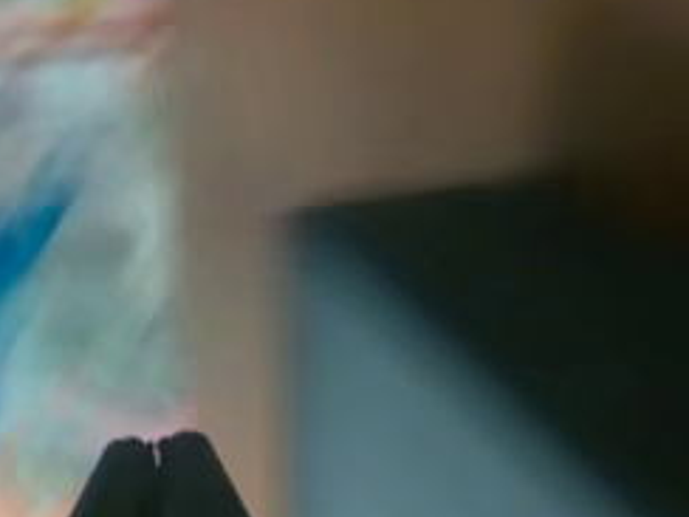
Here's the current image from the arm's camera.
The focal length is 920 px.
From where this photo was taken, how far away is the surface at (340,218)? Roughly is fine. Roughly 25 cm.
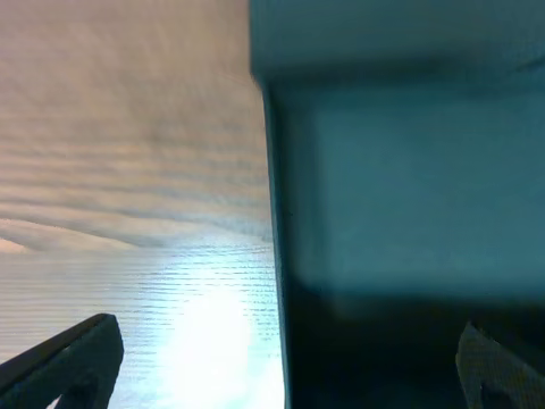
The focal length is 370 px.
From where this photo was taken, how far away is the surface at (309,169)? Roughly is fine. Roughly 24 cm.
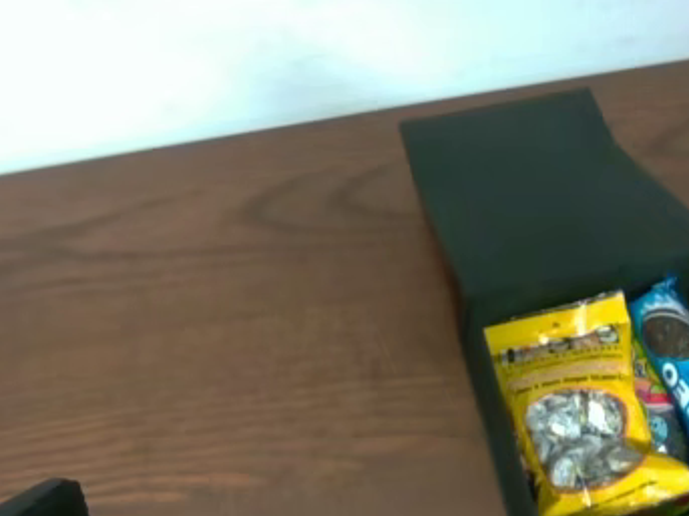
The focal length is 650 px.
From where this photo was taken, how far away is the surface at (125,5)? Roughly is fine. Roughly 58 cm.
